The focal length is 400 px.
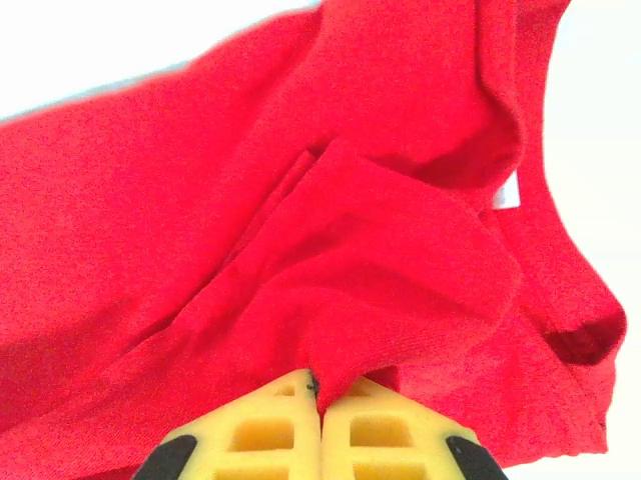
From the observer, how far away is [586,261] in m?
0.169

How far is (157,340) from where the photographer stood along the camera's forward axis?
16.0 cm

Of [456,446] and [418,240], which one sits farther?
[418,240]

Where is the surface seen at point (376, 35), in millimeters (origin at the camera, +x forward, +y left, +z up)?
(152, -21, 81)

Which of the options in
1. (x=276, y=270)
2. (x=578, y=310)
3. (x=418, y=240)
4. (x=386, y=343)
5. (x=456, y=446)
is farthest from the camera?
(x=578, y=310)

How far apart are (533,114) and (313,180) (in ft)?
0.322

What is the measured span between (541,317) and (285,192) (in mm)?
123

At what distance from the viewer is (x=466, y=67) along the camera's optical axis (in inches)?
6.13

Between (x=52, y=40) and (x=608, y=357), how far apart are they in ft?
0.854

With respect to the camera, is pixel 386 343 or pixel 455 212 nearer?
pixel 386 343

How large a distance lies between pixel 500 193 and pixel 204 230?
0.397ft

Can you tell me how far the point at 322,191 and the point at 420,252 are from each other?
1.89 inches

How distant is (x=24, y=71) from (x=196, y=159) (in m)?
0.077

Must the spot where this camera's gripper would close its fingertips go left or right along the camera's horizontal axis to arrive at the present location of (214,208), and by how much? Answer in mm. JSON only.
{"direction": "left", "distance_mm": 43}

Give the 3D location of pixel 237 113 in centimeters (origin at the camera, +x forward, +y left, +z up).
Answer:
(15.8, 3.3, 5.3)

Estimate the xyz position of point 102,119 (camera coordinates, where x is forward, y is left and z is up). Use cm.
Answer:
(15.5, 8.6, 5.0)

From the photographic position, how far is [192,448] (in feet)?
0.199

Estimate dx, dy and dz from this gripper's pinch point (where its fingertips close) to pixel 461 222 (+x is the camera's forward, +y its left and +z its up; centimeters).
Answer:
(3.1, -4.4, 4.2)

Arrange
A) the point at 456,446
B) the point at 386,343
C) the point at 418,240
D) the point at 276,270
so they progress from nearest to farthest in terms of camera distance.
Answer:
the point at 456,446, the point at 386,343, the point at 418,240, the point at 276,270

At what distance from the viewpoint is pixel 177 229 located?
0.528 ft

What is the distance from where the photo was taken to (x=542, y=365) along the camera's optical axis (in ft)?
0.518

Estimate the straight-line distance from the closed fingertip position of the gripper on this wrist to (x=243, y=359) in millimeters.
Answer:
59

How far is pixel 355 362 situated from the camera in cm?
8.2

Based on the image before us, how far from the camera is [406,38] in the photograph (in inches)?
6.00

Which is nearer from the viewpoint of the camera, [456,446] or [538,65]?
[456,446]

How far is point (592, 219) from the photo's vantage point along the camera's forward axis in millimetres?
176

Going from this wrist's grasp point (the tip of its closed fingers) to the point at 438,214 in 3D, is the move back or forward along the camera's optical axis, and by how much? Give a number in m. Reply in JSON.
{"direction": "forward", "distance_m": 0.036}
